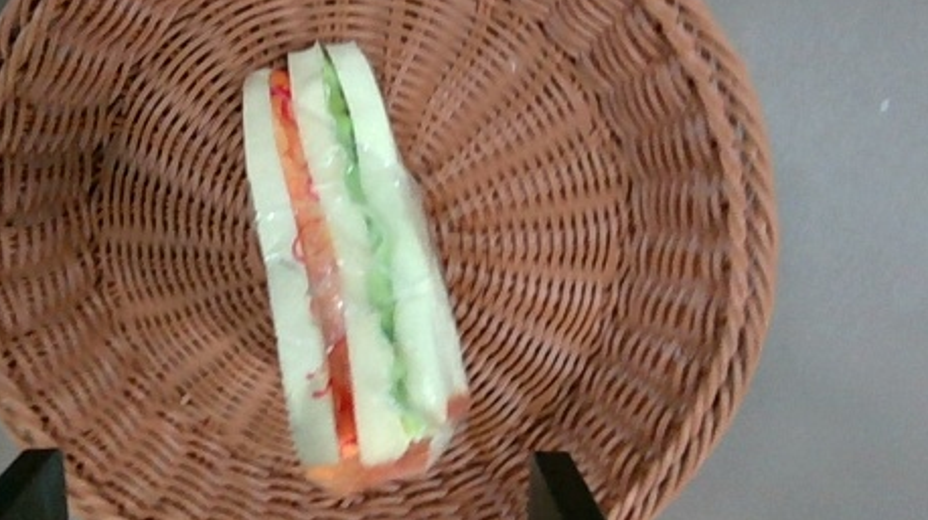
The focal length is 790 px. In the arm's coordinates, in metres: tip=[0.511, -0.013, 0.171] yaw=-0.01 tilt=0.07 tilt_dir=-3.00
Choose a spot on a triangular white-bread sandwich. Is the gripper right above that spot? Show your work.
Triangular white-bread sandwich: at (367, 342)
Spot straight below the gripper: (331, 363)
Gap right in the picture ≈ 0.009 m
Gap up in the picture ≈ 0.004 m
Picture right, in the arm's axes = (cos(yaw), sin(yaw)) = (cos(-0.01), sin(-0.01)) = (1.000, -0.010)
Picture up, in the arm's axes = (-sin(yaw), cos(yaw)) = (0.010, 1.000)
Move = gap right * picture right + gap up * picture up = 0.009 * (1.000, -0.010) + 0.004 * (0.010, 1.000) = (0.009, 0.004) m
Target = tip + move = (0.511, -0.013) + (0.009, 0.004) = (0.520, -0.009) m
Distance to move = sqrt(0.009^2 + 0.004^2) = 0.010 m
Lined up (within 0.02 m)? 0.010 < 0.02, so yes
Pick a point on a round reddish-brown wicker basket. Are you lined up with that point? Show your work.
Round reddish-brown wicker basket: at (574, 108)
Spot straight below the gripper: (331, 363)
Gap right in the picture ≈ 0.083 m
Gap up in the picture ≈ 0.065 m
Picture right, in the arm's axes = (cos(yaw), sin(yaw)) = (cos(-0.01), sin(-0.01)) = (1.000, -0.010)
Picture up, in the arm's axes = (-sin(yaw), cos(yaw)) = (0.010, 1.000)
Move = gap right * picture right + gap up * picture up = 0.083 * (1.000, -0.010) + 0.065 * (0.010, 1.000) = (0.084, 0.064) m
Target = tip + move = (0.511, -0.013) + (0.084, 0.064) = (0.595, 0.051) m
Distance to move = sqrt(0.084^2 + 0.064^2) = 0.106 m
Lined up (within 0.02 m)? 0.106 >= 0.02, so no
